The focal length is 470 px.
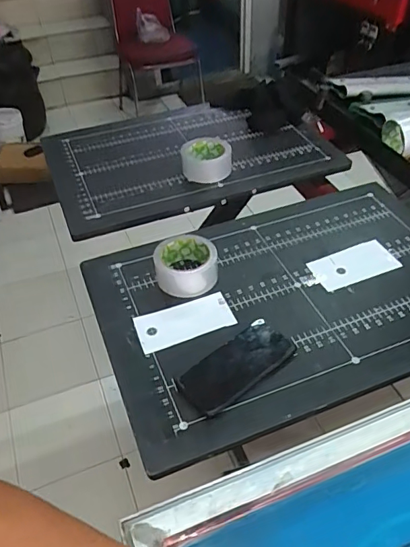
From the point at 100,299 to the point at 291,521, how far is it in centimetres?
42.8

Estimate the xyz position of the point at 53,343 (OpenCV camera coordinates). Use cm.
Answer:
(-62.1, 28.8, 192.1)

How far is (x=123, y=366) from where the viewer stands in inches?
25.06

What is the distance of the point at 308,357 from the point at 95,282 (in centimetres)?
37.4

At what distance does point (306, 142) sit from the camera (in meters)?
1.104

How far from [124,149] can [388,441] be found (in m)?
0.894

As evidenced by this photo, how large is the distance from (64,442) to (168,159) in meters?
0.994

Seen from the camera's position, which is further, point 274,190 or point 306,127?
point 306,127

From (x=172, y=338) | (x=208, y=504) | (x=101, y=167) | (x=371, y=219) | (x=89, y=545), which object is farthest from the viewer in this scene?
(x=101, y=167)

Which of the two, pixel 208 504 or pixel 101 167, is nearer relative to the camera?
pixel 208 504

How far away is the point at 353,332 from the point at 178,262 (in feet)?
1.004

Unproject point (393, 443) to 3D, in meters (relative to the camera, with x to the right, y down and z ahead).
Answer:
(0.219, 0.197, 0.529)

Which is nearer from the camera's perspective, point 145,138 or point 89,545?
point 89,545

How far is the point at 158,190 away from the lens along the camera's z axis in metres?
0.982

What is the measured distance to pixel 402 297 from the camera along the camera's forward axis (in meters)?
0.711

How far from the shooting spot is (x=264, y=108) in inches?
44.76

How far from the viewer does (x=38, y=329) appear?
6.413 ft

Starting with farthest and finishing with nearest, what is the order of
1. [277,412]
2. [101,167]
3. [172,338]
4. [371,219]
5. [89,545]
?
[101,167] > [371,219] > [172,338] > [277,412] > [89,545]

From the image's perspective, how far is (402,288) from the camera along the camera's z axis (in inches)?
29.05

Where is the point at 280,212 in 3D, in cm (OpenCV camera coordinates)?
(14.4, -11.6, 89.3)

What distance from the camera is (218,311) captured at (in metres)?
0.708

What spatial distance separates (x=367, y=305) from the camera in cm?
71.7

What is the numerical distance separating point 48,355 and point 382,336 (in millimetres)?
1553
